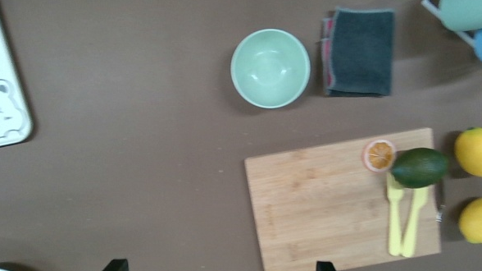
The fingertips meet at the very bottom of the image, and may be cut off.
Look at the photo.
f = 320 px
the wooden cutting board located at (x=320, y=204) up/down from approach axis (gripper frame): 7.9 centimeters down
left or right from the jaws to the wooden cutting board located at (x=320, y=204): Right
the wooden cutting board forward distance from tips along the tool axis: 39.5 centimeters
